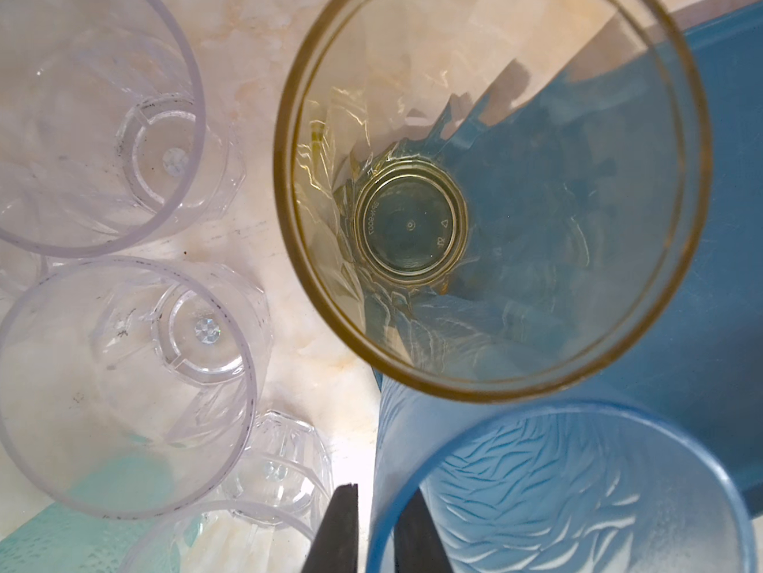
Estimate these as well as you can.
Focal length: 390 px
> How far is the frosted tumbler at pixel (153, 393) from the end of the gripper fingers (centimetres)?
17
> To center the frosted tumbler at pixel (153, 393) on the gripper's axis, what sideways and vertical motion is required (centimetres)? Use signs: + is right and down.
(-12, 6)
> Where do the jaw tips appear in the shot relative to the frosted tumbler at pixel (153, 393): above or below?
below
